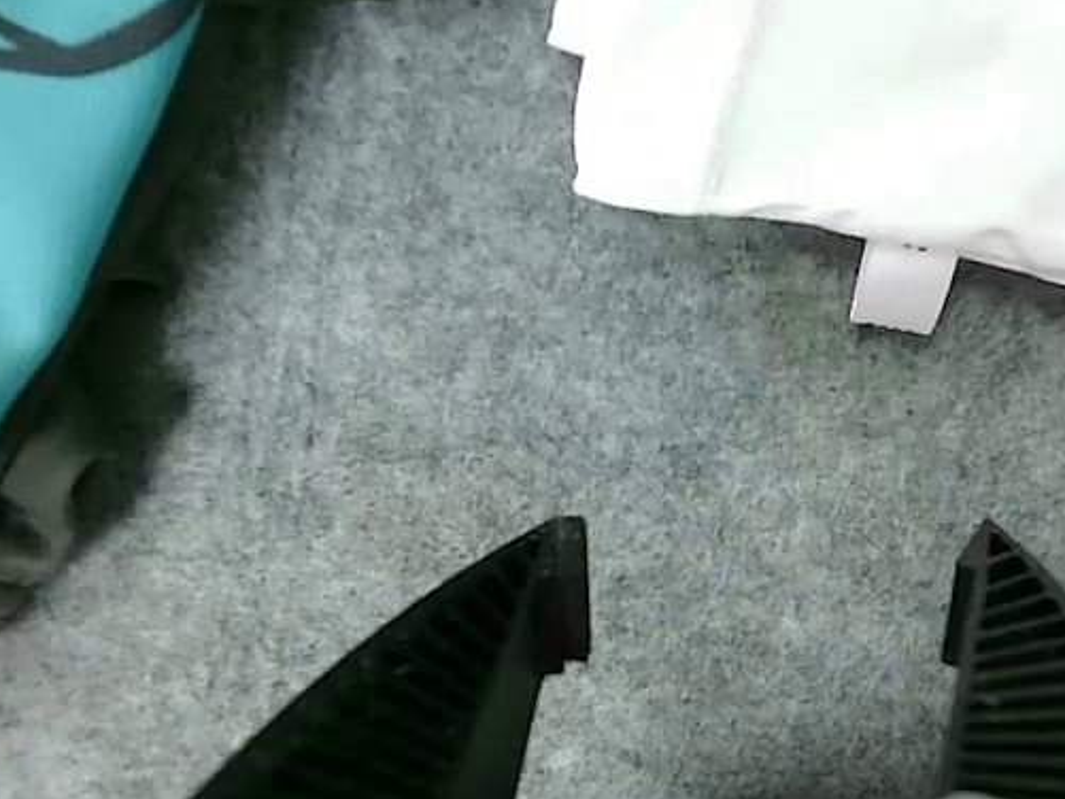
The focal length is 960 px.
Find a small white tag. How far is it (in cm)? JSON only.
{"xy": [902, 285], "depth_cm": 16.0}
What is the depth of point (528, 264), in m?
0.172
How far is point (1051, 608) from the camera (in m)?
0.101
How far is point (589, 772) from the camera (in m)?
0.201
